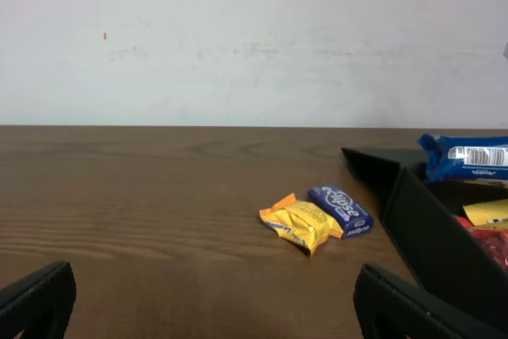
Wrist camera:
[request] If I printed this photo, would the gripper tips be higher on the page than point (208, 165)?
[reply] no
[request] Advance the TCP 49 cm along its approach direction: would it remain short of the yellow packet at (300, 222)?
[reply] no
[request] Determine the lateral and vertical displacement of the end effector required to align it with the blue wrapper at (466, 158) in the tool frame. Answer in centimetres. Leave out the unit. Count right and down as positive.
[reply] [24.5, 4.6]
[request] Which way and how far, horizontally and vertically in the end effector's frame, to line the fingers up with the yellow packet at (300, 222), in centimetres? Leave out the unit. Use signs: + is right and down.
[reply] [9.5, 12.3]
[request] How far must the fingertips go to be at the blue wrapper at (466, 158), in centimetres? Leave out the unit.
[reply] 31.7
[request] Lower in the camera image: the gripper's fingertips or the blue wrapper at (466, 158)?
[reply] the gripper's fingertips
